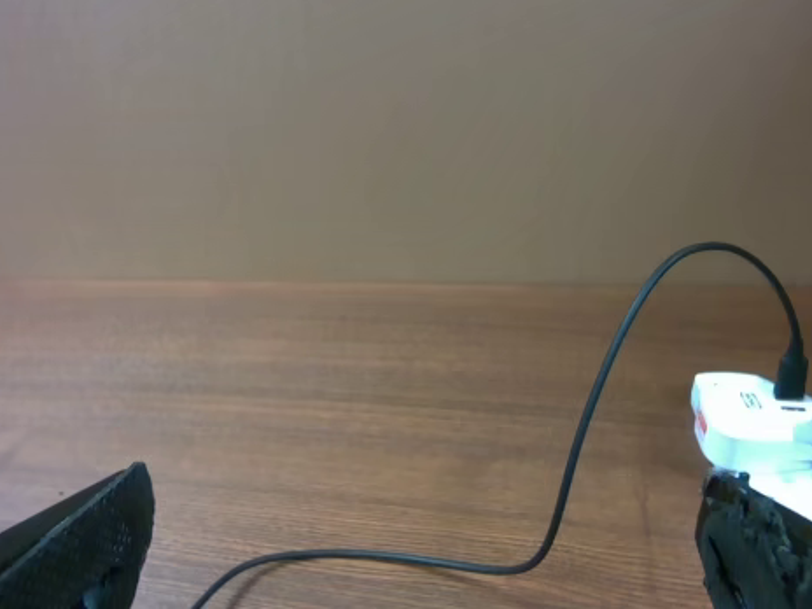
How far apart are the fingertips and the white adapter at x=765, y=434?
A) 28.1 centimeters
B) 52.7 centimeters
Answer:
A
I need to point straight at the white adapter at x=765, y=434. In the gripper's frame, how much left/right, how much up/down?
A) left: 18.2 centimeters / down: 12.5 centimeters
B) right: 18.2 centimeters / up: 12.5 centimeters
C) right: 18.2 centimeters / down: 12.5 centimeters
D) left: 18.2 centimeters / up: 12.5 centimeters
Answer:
C
